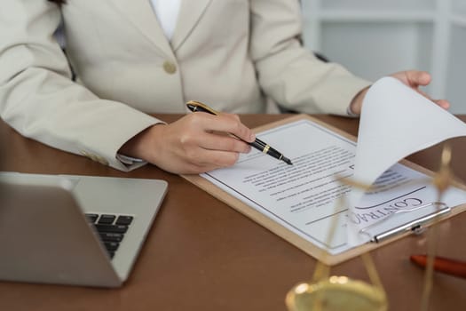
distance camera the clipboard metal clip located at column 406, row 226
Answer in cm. around 86.6 centimetres
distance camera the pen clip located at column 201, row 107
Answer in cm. around 102.9 centimetres
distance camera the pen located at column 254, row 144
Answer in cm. around 99.1 centimetres
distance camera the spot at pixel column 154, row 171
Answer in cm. around 100.3 centimetres
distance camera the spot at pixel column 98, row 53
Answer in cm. around 123.8 centimetres
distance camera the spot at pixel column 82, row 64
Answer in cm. around 126.1 centimetres
